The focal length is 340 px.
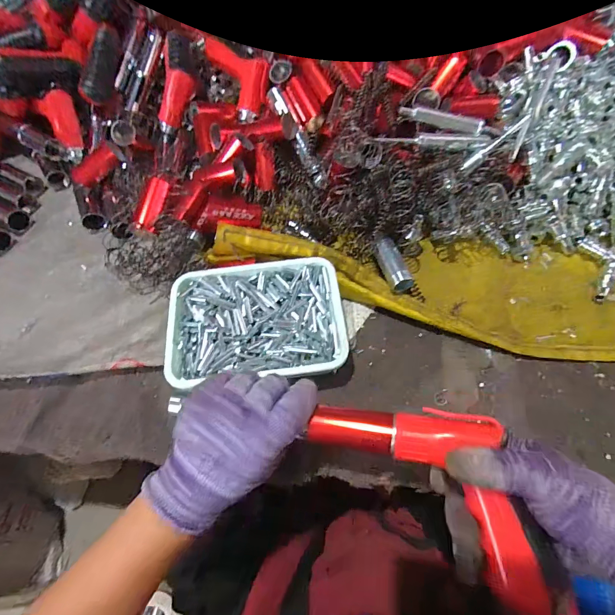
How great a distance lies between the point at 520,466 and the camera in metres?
0.203

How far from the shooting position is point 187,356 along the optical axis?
33.9cm

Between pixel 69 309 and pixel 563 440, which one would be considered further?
pixel 69 309

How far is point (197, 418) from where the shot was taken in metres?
0.246

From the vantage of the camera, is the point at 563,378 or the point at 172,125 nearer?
the point at 563,378

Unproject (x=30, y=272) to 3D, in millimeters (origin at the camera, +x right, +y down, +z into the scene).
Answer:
(-339, -43, 423)

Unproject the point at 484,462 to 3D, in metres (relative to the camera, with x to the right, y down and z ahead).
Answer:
(0.105, 0.093, 0.205)

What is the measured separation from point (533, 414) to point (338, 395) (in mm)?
187

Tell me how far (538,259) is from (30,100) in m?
0.707

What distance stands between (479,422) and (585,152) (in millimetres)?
354

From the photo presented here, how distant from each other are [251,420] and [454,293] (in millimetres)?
275

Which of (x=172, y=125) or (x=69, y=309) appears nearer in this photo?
(x=69, y=309)

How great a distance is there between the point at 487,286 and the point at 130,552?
41.3 cm

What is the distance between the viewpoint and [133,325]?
387 millimetres

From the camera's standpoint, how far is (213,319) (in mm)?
356

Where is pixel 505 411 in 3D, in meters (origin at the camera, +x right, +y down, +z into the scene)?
(0.190, 0.100, 0.331)

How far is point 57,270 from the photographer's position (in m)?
0.422

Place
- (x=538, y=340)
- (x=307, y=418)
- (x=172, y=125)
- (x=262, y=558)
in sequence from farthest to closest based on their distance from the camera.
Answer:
(x=172, y=125)
(x=262, y=558)
(x=538, y=340)
(x=307, y=418)

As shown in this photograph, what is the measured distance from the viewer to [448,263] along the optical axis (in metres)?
0.415

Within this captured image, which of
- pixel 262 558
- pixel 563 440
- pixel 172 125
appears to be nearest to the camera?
pixel 563 440

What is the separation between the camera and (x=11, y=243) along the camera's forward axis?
451mm

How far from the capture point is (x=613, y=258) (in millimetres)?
389

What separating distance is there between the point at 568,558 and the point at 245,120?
0.565 meters
